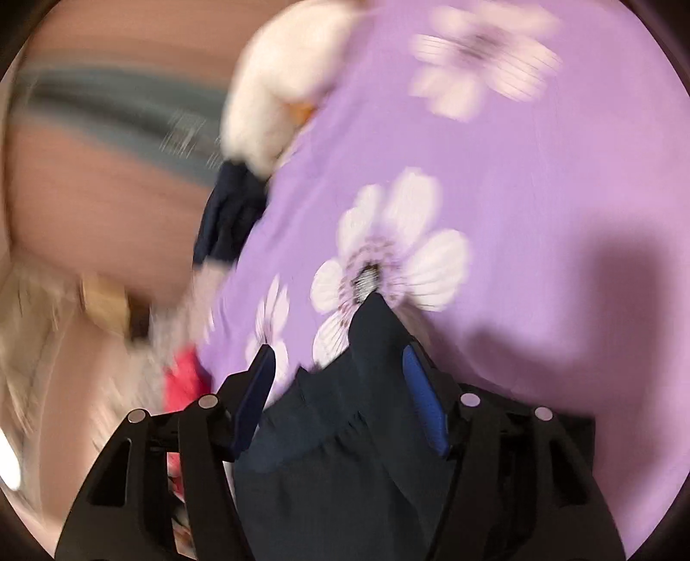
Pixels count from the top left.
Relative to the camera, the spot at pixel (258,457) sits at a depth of 12.1 inches.
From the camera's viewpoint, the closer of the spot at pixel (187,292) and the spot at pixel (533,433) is the spot at pixel (533,433).
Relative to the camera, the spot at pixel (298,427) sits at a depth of 10.2 inches.
